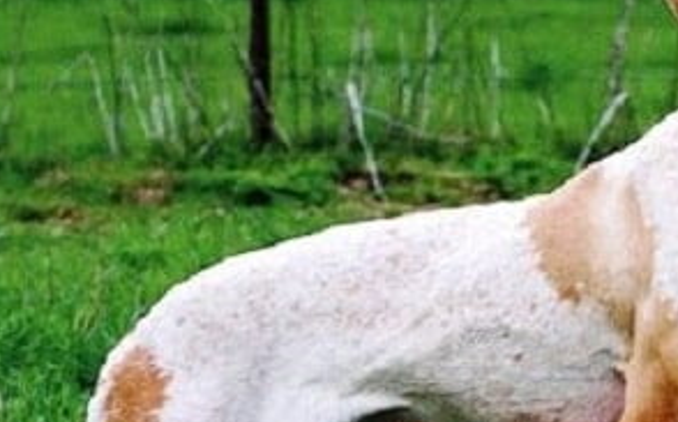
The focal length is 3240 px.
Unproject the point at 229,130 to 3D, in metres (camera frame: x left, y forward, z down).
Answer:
(0.44, 13.25, -0.33)

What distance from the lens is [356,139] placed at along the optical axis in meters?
13.1

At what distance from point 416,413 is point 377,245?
0.89 feet

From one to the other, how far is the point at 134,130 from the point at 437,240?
915cm

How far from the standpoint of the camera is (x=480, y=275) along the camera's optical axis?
5038 mm

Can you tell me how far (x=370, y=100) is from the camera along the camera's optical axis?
14.0m

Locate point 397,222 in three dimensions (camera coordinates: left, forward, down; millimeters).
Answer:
(-94, 5181, 18)

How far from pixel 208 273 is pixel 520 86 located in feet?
38.1

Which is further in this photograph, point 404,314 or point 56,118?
point 56,118

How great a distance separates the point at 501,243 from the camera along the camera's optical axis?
5073 millimetres

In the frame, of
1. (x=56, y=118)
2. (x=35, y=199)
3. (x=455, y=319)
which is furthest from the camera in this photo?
(x=56, y=118)

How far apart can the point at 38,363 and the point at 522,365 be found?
388 cm

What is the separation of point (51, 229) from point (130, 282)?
7.36 ft

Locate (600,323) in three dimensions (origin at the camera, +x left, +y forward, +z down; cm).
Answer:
(-40, 498, 17)

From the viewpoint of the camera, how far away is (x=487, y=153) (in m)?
13.0

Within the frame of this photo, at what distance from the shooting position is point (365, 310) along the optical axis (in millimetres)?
5035

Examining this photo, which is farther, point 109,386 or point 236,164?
point 236,164

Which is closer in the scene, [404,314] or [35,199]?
[404,314]

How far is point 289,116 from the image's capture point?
1394cm

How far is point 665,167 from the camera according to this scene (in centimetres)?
498

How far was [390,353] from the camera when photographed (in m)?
5.01

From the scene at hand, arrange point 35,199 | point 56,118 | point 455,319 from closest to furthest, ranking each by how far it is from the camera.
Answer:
1. point 455,319
2. point 35,199
3. point 56,118

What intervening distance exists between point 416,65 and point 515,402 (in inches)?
375
